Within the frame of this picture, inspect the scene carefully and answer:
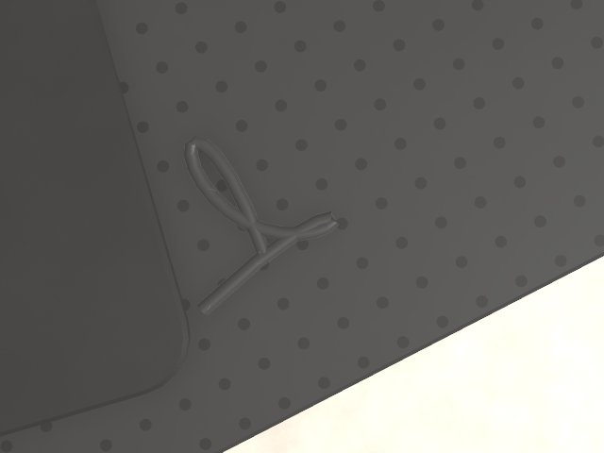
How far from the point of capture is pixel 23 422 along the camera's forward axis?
35.5 centimetres

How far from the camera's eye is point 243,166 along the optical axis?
0.367 m

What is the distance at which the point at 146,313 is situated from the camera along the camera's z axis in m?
0.356

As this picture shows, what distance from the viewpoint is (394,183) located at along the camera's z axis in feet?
1.202

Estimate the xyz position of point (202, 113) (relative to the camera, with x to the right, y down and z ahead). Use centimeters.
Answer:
(-4.4, -5.0, 36.7)

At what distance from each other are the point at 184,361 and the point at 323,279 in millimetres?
71

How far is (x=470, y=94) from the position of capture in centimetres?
36.7

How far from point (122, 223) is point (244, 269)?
2.23 inches

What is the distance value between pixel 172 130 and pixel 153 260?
0.059m

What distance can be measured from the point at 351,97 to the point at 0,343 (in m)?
0.187

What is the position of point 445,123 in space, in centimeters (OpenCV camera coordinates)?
(6.4, -4.6, 36.7)

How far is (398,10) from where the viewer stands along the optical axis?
14.46 inches

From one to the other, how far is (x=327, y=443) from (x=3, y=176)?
0.912 metres

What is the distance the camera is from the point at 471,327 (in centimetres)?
119.1

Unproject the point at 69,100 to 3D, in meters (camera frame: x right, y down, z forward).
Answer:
(-0.101, -0.055, 0.357)

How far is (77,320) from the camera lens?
1.167 feet

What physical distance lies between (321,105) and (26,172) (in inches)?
5.18

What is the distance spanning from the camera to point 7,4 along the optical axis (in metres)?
0.357
